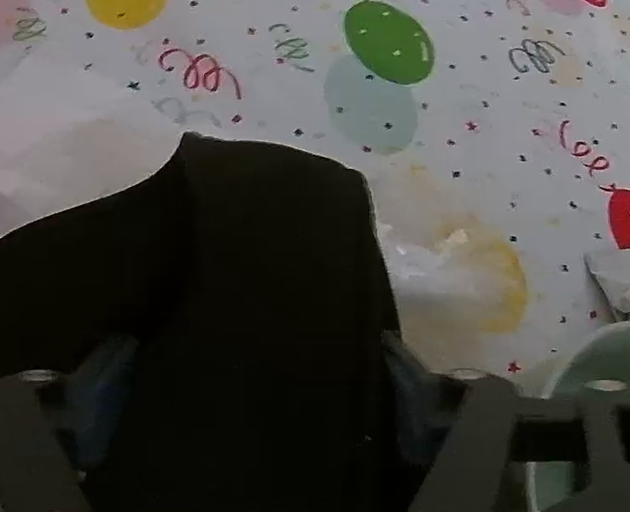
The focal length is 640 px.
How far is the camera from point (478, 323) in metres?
0.24

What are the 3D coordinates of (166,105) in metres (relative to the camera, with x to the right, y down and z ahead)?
(-0.058, -0.059, 0.242)

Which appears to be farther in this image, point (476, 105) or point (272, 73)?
point (476, 105)

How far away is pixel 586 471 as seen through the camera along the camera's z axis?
0.07 metres

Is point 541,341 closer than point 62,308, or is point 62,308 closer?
point 62,308

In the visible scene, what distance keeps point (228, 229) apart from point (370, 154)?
110 millimetres

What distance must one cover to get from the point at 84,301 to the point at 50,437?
0.314ft

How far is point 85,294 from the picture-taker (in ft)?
0.56

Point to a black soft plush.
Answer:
(225,298)

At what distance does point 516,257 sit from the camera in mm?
256

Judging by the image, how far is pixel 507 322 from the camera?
24.2 centimetres

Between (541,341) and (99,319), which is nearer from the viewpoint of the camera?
(99,319)

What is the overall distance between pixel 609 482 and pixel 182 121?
0.21 metres

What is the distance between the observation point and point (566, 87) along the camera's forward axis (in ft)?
1.01

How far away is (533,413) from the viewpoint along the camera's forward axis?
91mm

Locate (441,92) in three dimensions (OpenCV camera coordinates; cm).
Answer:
(5.9, -7.3, 28.3)

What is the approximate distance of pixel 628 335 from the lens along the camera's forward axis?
6.53 inches

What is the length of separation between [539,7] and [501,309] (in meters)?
0.19
